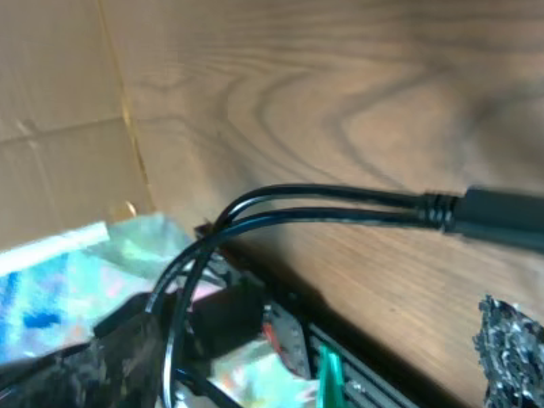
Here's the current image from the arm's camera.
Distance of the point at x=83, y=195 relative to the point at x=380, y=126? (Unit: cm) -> 79 cm
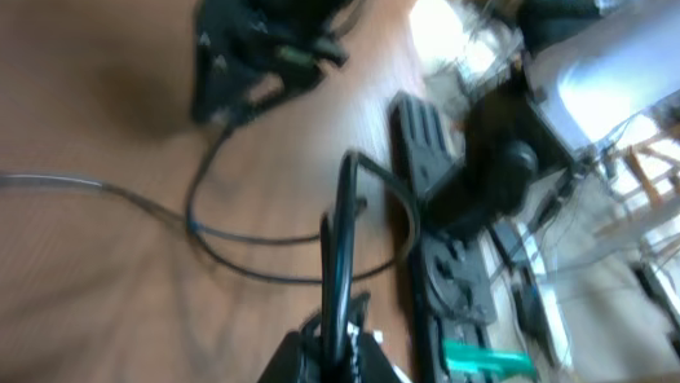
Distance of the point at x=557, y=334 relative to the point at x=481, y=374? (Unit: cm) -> 154 cm
